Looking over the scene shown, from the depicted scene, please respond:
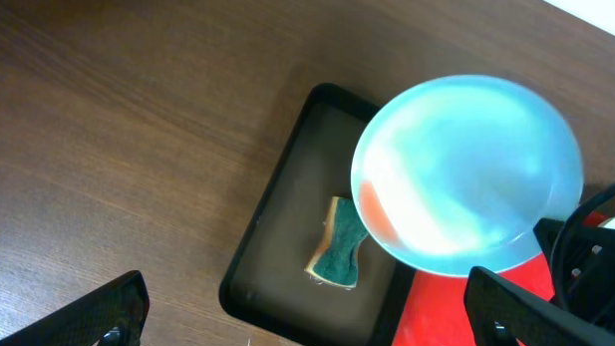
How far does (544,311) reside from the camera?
0.219 ft

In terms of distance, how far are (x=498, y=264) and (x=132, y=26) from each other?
0.470 metres

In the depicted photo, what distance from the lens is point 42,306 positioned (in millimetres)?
318

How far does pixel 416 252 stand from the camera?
1.006ft

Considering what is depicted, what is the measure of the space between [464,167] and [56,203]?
408 mm

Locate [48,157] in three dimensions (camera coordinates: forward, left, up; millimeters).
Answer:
(342, 276, 17)

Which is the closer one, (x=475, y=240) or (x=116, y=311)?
(x=116, y=311)

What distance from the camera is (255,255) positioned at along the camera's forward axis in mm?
359

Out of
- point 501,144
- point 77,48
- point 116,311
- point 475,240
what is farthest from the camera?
point 77,48

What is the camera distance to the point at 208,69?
0.392m

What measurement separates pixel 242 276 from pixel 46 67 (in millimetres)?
320

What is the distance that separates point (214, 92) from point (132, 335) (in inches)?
13.30

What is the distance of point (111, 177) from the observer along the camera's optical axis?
1.147 feet

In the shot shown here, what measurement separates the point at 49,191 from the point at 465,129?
1.363ft

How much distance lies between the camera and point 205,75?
390 mm

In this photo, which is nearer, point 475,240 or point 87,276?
point 475,240

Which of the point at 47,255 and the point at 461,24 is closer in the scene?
the point at 47,255

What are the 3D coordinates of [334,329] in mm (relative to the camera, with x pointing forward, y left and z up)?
(361, -30, -175)

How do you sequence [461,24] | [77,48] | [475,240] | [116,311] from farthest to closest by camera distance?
1. [461,24]
2. [77,48]
3. [475,240]
4. [116,311]

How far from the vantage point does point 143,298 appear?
9.4 centimetres

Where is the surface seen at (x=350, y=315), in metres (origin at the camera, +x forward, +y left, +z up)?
(0.366, -0.049, -0.162)

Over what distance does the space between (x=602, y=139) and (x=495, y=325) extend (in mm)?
573

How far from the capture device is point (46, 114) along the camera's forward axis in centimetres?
35.0
